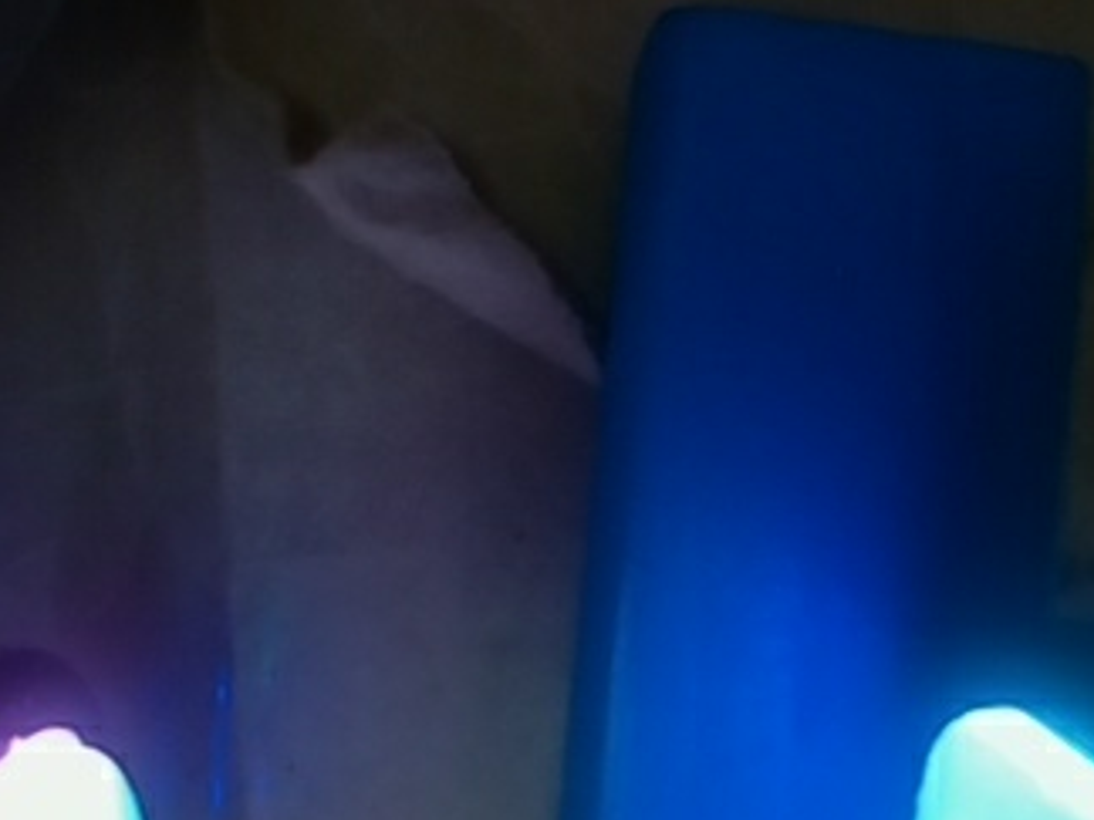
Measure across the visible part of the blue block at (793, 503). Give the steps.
Physical size ≈ 3.0 cm
Edge pixels: (600, 484), (1057, 529)
Apparent size = √((1057 − 600)² + (529 − 484)²) = 459 px
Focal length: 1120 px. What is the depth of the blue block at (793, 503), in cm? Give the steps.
Distance from the camera = focal length × physical size / apparent size = 1120 × 3.0 / 459 = 7.3 cm
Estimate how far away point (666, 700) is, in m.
0.070
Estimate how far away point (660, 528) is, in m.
0.071
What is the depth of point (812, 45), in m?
0.071
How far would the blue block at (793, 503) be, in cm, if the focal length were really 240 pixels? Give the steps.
Distance from the camera = focal length × physical size / apparent size = 240 × 3.0 / 459 = 1.6 cm
